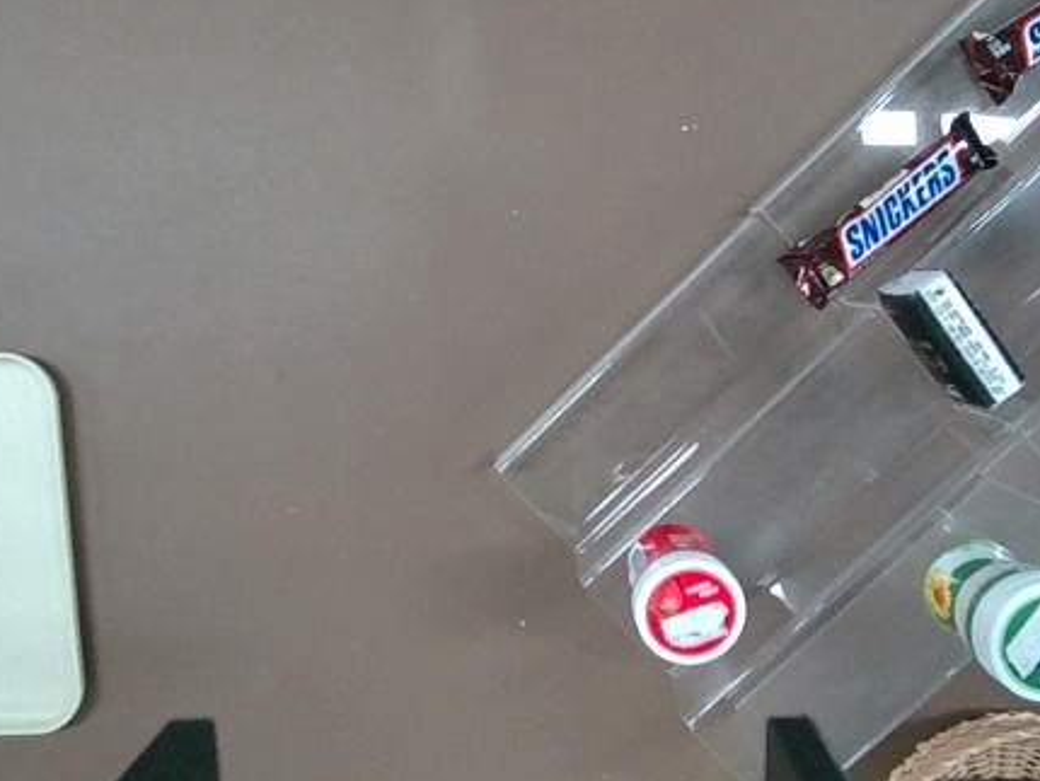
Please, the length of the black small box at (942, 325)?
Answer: ~3.0 inches.
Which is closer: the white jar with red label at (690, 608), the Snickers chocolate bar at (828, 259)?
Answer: The white jar with red label.
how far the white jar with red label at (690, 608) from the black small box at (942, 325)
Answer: ~7.0 inches.
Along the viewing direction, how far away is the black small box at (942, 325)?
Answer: ~17.7 inches.
